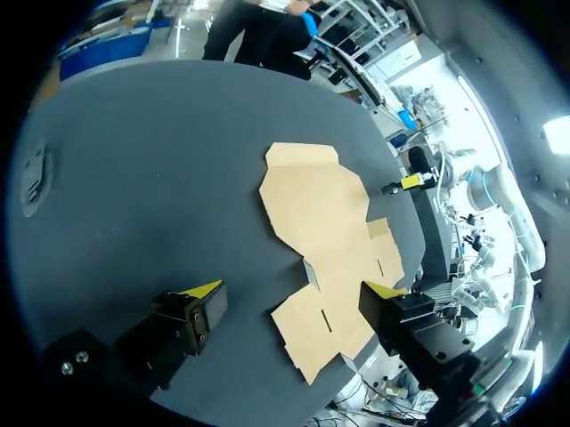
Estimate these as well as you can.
point [306, 78] observed depth (mm)	1215
point [211, 228] compared to point [270, 102], nearer	point [211, 228]
closest to lens, point [289, 374] or point [427, 274]	point [289, 374]
farther item, point [277, 285] vs point [386, 79]	point [386, 79]
Euclidean point [270, 102]–point [277, 285] (mm)	334
